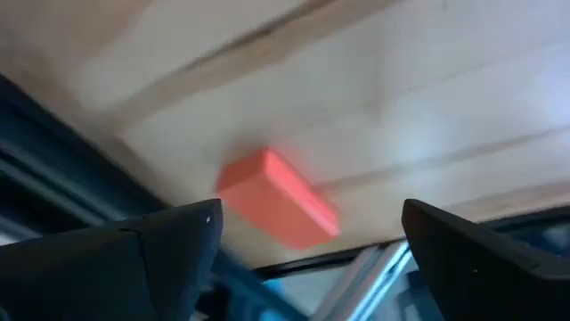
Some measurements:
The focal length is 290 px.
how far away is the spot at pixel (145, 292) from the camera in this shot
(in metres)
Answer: The camera is 0.060 metres from the spot at pixel (145, 292).
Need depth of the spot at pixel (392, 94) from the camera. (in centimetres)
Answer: I'd estimate 11.2 centimetres.
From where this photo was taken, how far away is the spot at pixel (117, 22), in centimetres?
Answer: 9.6 centimetres.
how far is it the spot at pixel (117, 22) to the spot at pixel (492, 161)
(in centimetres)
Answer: Just about 16.6 centimetres.
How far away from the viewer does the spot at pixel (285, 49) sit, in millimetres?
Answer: The spot at pixel (285, 49) sits about 100 millimetres away.
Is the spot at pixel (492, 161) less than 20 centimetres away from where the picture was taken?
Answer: Yes.
